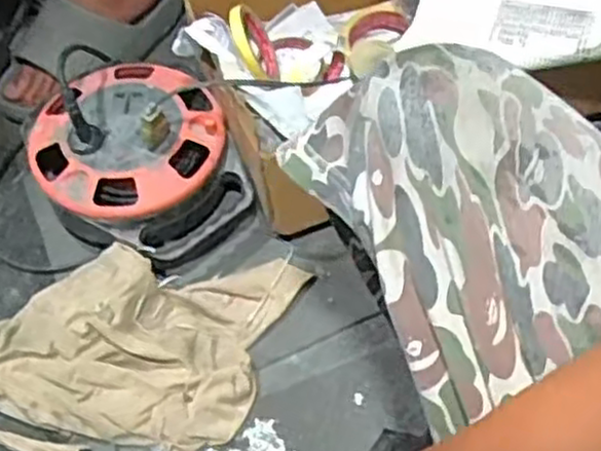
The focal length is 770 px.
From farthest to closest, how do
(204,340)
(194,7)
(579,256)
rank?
(194,7) > (204,340) > (579,256)

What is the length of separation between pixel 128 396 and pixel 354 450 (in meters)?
0.215

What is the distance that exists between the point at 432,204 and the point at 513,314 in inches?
2.71

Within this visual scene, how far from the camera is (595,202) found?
380 millimetres

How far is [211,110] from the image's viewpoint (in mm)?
836

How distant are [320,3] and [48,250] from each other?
1.398 ft

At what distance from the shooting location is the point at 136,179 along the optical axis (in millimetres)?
780

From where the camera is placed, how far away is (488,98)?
1.302 ft

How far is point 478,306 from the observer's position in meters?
0.394

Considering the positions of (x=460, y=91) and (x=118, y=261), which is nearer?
(x=460, y=91)

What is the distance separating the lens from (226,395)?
0.719 metres

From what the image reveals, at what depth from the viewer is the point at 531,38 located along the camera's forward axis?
730 millimetres

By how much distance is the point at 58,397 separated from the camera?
73.1cm

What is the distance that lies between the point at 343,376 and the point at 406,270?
0.347 meters

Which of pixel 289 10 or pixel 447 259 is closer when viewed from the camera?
pixel 447 259

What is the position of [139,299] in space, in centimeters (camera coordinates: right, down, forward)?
(-15.5, 7.1, 74.7)

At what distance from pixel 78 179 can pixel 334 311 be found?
292mm

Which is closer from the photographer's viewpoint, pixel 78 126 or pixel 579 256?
pixel 579 256

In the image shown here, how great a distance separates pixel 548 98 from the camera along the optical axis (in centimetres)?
40.2

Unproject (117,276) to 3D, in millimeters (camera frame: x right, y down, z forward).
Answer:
(-178, 50, 755)

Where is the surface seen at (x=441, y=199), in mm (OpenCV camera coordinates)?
(72, -13, 396)

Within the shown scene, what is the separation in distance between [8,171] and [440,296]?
650 millimetres

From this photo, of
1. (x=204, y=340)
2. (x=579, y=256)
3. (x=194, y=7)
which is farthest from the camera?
(x=194, y=7)
